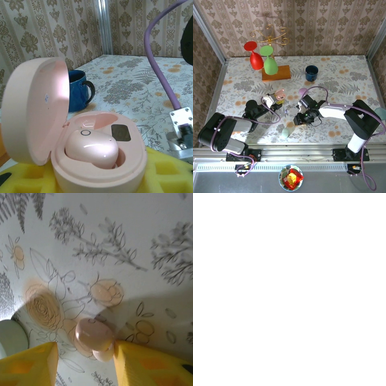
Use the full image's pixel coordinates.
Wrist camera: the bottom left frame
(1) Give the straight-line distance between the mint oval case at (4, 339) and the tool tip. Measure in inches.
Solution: 2.9 in
